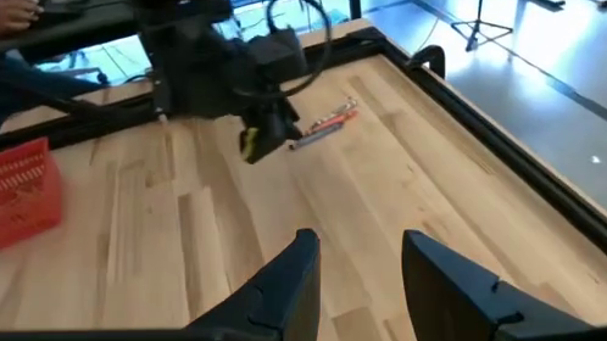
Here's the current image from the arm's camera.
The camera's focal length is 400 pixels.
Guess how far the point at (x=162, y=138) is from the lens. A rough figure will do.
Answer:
66 cm
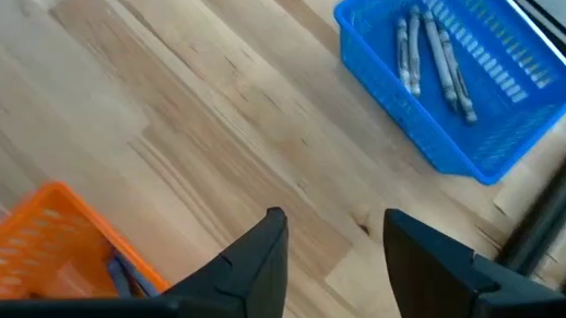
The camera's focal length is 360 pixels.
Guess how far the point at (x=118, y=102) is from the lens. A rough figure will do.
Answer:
27 cm
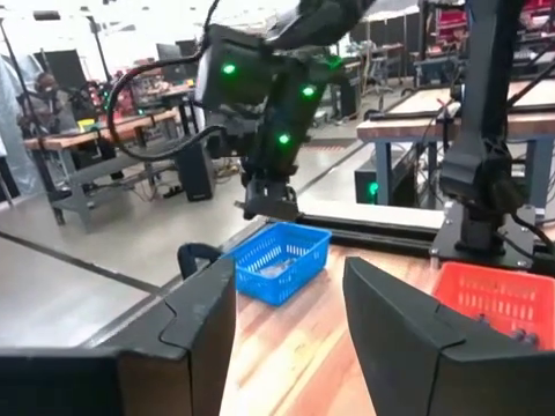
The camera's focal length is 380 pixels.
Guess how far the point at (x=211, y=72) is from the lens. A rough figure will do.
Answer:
34 cm
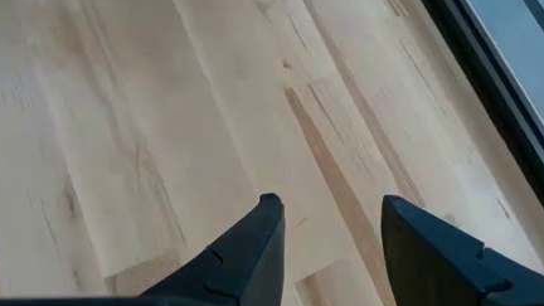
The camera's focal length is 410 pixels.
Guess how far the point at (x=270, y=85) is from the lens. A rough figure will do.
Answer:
27 cm
